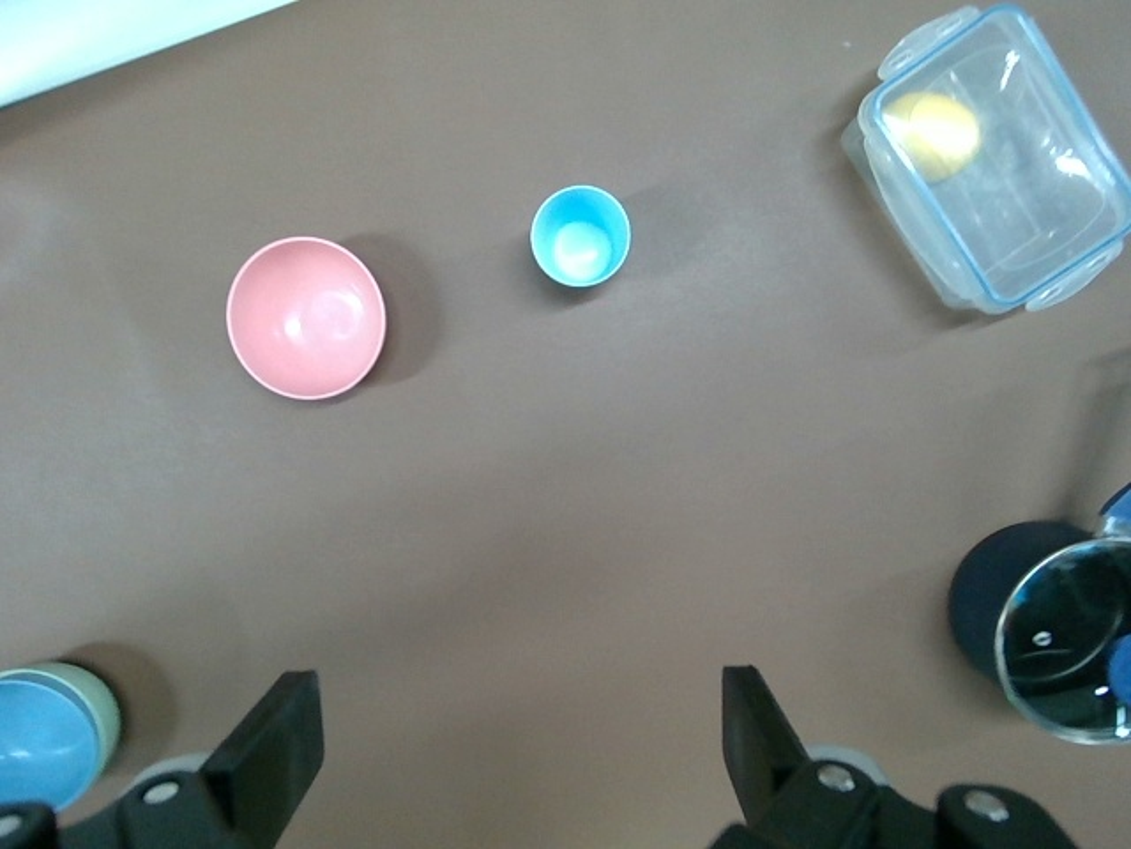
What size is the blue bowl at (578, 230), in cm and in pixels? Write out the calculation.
Physical span: about 8.3 cm
Edge pixels: (580, 186), (580, 287)
Span in the image = 287 - 186 = 101 px
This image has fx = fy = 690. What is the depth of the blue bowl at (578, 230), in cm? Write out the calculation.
Distance from the camera = focal length * physical span / span in the image = 690 * 8.3 / 101 = 56.7 cm
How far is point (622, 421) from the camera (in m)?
0.619
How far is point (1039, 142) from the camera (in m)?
0.549
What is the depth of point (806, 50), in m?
0.578
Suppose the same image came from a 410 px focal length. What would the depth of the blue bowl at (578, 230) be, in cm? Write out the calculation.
Distance from the camera = focal length * physical span / span in the image = 410 * 8.3 / 101 = 33.7 cm
